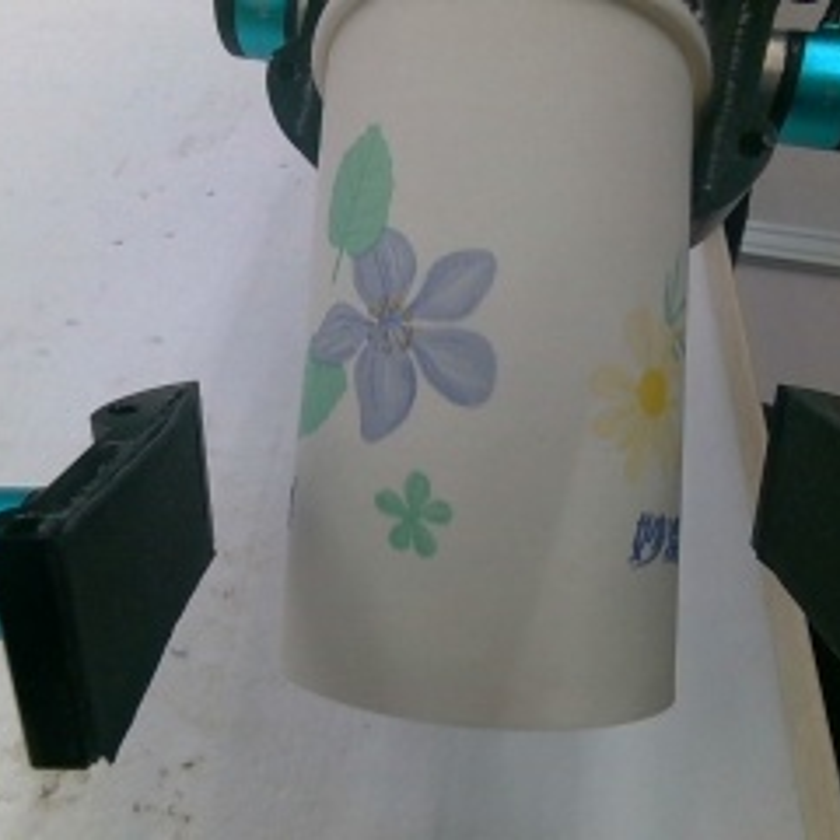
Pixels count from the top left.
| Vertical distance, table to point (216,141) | 0 cm |
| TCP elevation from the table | 10 cm |
